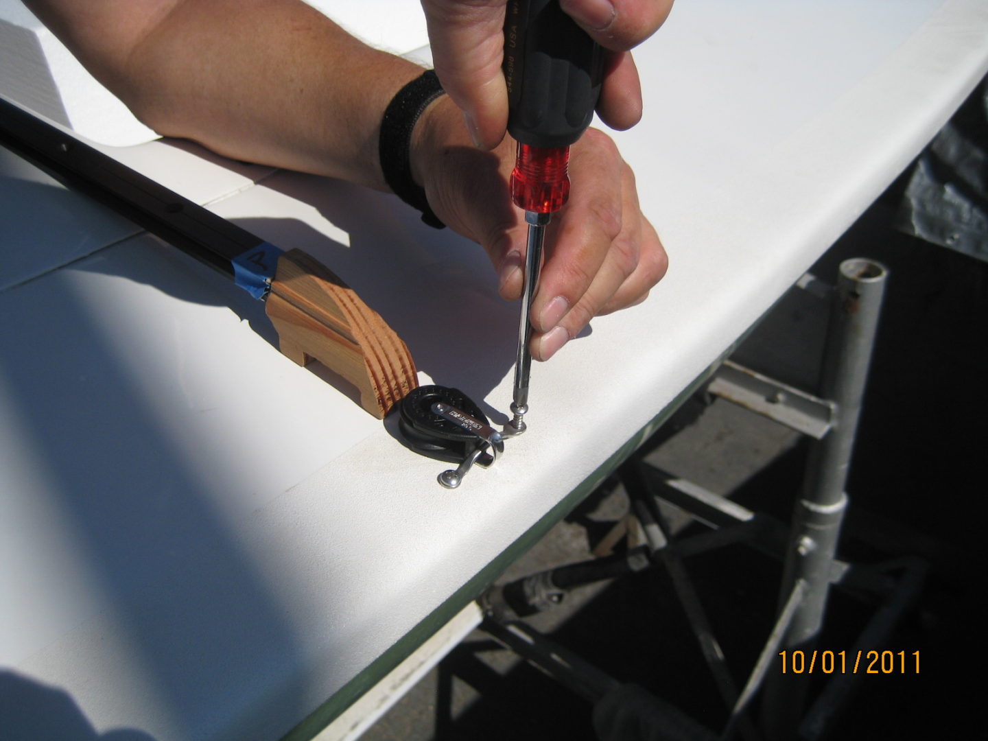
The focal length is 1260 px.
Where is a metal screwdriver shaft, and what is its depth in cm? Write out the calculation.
Pixel: (525, 316)
Opposite edges: (516, 433), (536, 211)
Size in the image = sqrt((536 - 516)^2 + (433 - 211)^2) = 223 px
Real size: about 8.9 cm
Distance from the camera = focal length * real size / size in the image = 1260 * 8.9 / 223 = 50.3 cm
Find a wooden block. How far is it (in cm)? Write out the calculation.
Pixel: (338, 331)
Opposite edges: (276, 272), (403, 396)
Size in the image = sqrt((403 - 276)^2 + (396 - 272)^2) = 177 px
Real size: about 7.4 cm
Distance from the camera = focal length * real size / size in the image = 1260 * 7.4 / 177 = 52.7 cm
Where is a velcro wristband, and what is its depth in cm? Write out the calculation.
Pixel: (403, 140)
Opposite edges: (405, 202), (411, 81)
Size in the image = sqrt((411 - 405)^2 + (202 - 81)^2) = 121 px
Real size: about 6.1 cm
Distance from the camera = focal length * real size / size in the image = 1260 * 6.1 / 121 = 63.5 cm
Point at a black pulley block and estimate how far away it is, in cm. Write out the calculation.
Pixel: (437, 426)
Opposite edges: (401, 400), (476, 448)
Size in the image = sqrt((476 - 401)^2 + (448 - 400)^2) = 89 px
Real size: about 3.6 cm
Distance from the camera = focal length * real size / size in the image = 1260 * 3.6 / 89 = 51.0 cm
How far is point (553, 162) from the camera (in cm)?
46.5
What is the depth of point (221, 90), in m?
0.690
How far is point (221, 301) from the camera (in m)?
0.584
